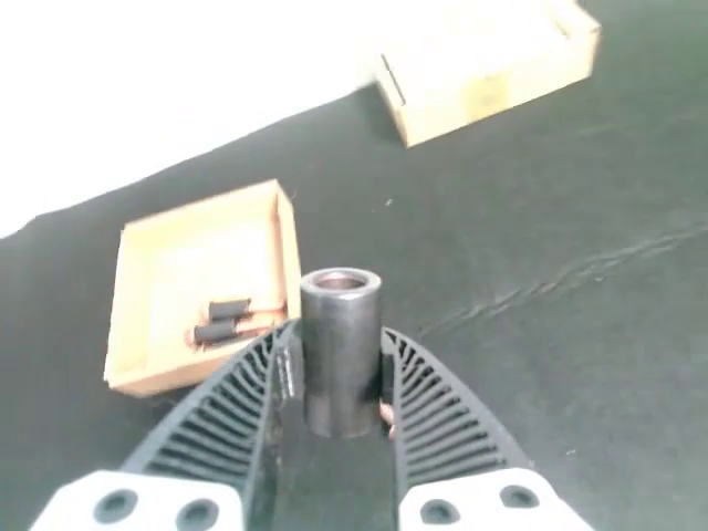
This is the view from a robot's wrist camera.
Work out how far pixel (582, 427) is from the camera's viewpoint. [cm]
32.2 centimetres

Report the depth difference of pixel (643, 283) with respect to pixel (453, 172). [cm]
-9.9 centimetres

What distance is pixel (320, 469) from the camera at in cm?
35.6 centimetres

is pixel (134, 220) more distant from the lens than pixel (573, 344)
Yes

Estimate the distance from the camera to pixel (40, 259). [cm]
55.9 centimetres

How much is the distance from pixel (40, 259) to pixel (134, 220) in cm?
11.6 centimetres

